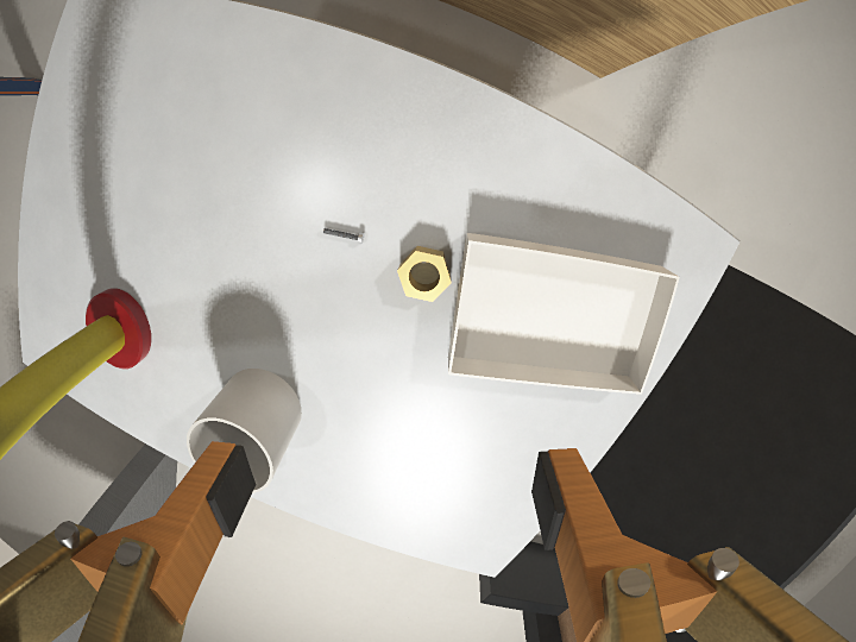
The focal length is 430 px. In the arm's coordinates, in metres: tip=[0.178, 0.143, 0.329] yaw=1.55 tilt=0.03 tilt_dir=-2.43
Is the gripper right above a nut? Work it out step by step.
Nut: at (417, 287)
Where the gripper would land: (432, 225)
Error right in the picture ≈ -0.012 m
Error up in the picture ≈ -0.049 m
Picture right, in the arm's axes = (cos(yaw), sin(yaw)) = (cos(1.55), sin(1.55)) = (0.021, 1.000)
Picture up, in the arm's axes = (-sin(yaw), cos(yaw)) = (-1.000, 0.021)
Move = error right × picture right + error up × picture up = -0.012 × (0.021, 1.000) + (-0.049) × (-1.000, 0.021) = (0.049, -0.013) m
New position = tip + move = (0.178, 0.143) + (0.049, -0.013) = (0.227, 0.130) m
Length of the move = √(0.049² + (-0.013)²) = 0.051 m
Lined up (within 0.02 m)? 0.051 ≥ 0.02, so no
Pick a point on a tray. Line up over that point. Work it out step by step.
Tray: at (558, 315)
Where the gripper would land: (432, 225)
Error right in the picture ≈ 0.110 m
Error up in the picture ≈ -0.079 m
Picture right, in the arm's axes = (cos(yaw), sin(yaw)) = (cos(1.55), sin(1.55)) = (0.021, 1.000)
Picture up, in the arm's axes = (-sin(yaw), cos(yaw)) = (-1.000, 0.021)
Move = error right × picture right + error up × picture up = 0.110 × (0.021, 1.000) + (-0.079) × (-1.000, 0.021) = (0.081, 0.108) m
New position = tip + move = (0.178, 0.143) + (0.081, 0.108) = (0.259, 0.251) m
Length of the move = √(0.081² + 0.108²) = 0.135 m
Lined up before moving (within 0.02 m)? 0.135 ≥ 0.02, so no
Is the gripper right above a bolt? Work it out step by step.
Bolt: at (345, 234)
Where the gripper would land: (432, 225)
Error right in the picture ≈ -0.072 m
Error up in the picture ≈ -0.005 m
Picture right, in the arm's axes = (cos(yaw), sin(yaw)) = (cos(1.55), sin(1.55)) = (0.021, 1.000)
Picture up, in the arm's axes = (-sin(yaw), cos(yaw)) = (-1.000, 0.021)
Move = error right × picture right + error up × picture up = -0.072 × (0.021, 1.000) + (-0.005) × (-1.000, 0.021) = (0.003, -0.072) m
New position = tip + move = (0.178, 0.143) + (0.003, -0.072) = (0.181, 0.071) m
Length of the move = √(0.003² + (-0.072)²) = 0.072 m
Lined up (within 0.02 m)? 0.072 ≥ 0.02, so no
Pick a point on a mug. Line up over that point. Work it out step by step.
Mug: at (253, 413)
Where the gripper would land: (432, 225)
Error right in the picture ≈ -0.154 m
Error up in the picture ≈ -0.143 m
Picture right, in the arm's axes = (cos(yaw), sin(yaw)) = (cos(1.55), sin(1.55)) = (0.021, 1.000)
Picture up, in the arm's axes = (-sin(yaw), cos(yaw)) = (-1.000, 0.021)
Move = error right × picture right + error up × picture up = -0.154 × (0.021, 1.000) + (-0.143) × (-1.000, 0.021) = (0.140, -0.157) m
New position = tip + move = (0.178, 0.143) + (0.140, -0.157) = (0.318, -0.014) m
Length of the move = √(0.140² + (-0.157)²) = 0.210 m
Lined up before moving (within 0.02 m)? 0.210 ≥ 0.02, so no
